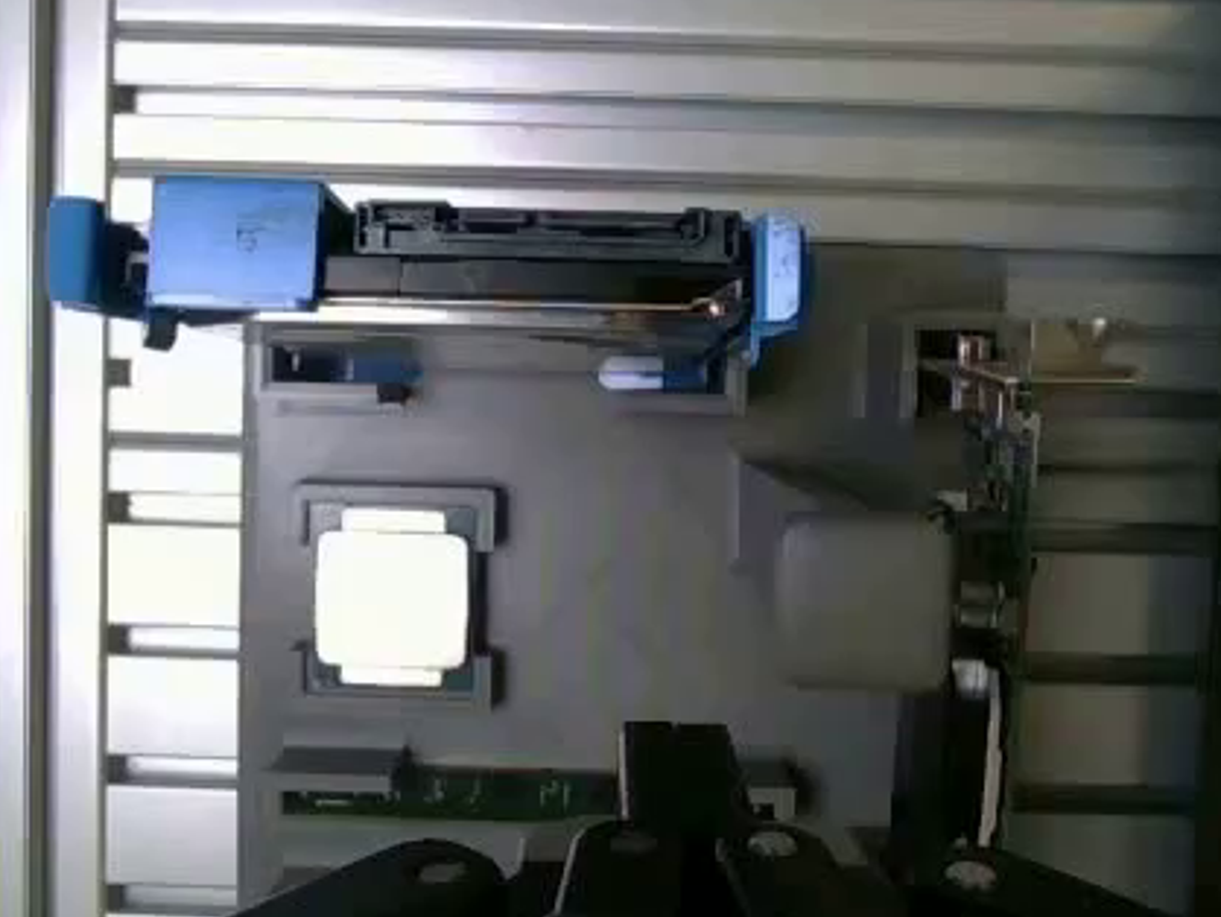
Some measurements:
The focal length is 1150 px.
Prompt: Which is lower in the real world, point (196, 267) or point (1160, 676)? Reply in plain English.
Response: Point (1160, 676) is lower.

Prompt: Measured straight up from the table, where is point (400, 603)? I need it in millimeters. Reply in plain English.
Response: It's 22 mm up.

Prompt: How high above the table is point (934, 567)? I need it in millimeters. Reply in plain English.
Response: It's 145 mm up.

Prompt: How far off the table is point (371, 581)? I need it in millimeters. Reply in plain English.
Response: It's 22 mm up.

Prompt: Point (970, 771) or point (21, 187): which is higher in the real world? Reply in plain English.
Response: It's point (970, 771).

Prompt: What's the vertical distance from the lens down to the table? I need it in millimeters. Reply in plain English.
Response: The camera is at 337 mm.

